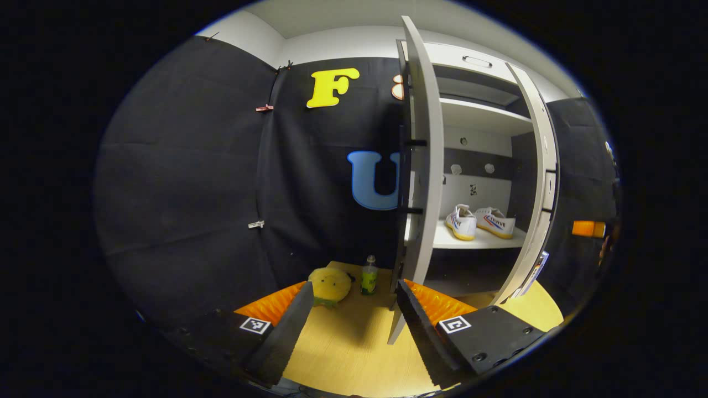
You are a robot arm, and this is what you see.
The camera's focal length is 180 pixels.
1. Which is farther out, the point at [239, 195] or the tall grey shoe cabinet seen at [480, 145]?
The point at [239, 195].
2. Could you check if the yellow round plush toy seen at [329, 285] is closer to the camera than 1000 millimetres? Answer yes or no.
Yes.
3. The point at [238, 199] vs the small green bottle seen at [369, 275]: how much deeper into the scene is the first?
107 millimetres.
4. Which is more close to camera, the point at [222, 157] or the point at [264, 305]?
The point at [264, 305].
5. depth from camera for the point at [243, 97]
603 millimetres.
